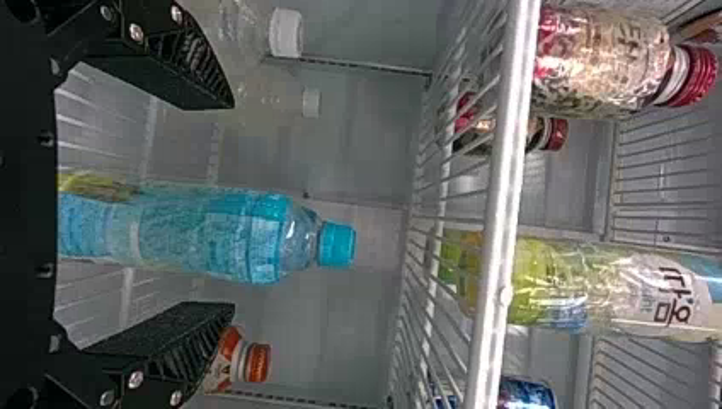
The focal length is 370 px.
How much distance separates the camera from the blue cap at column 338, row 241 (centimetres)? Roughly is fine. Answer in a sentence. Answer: Relative to the camera, the blue cap at column 338, row 241 sits at a depth of 25cm.
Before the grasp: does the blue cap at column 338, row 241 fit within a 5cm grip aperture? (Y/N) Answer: Y
